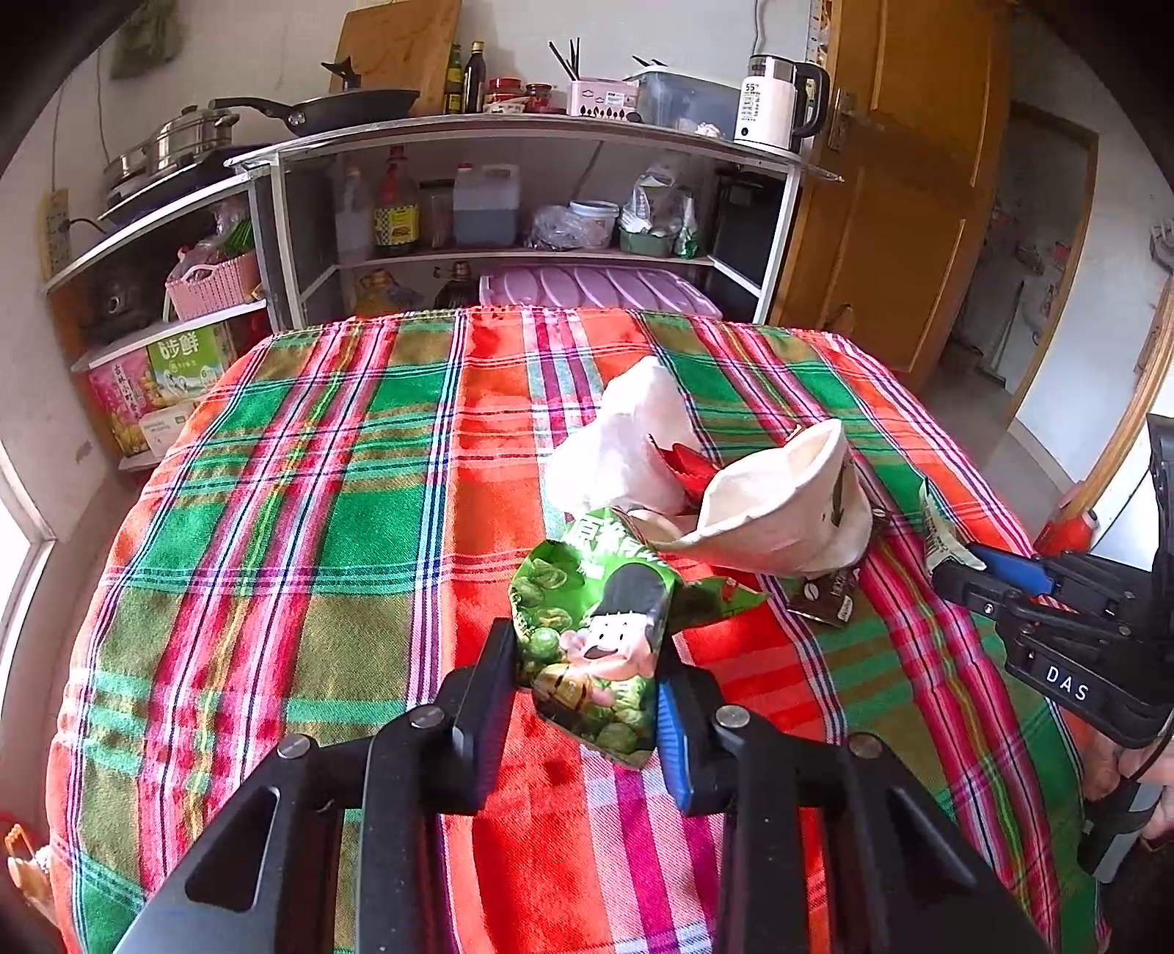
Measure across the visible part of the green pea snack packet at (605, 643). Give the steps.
Physical size: about 4.7 cm
Endpoints: (556, 725), (658, 555)
Apparent size = sqrt((658 - 556)^2 + (725 - 555)^2) = 198 px
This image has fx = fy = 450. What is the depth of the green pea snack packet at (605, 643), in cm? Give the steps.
Distance = focal length * physical size / apparent size = 450 * 4.7 / 198 = 10.7 cm
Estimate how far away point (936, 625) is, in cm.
15.9
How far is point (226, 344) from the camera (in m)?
0.733
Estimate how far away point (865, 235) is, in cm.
84.6
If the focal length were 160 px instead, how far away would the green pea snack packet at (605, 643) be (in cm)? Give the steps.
Distance = focal length * physical size / apparent size = 160 * 4.7 / 198 = 3.8 cm
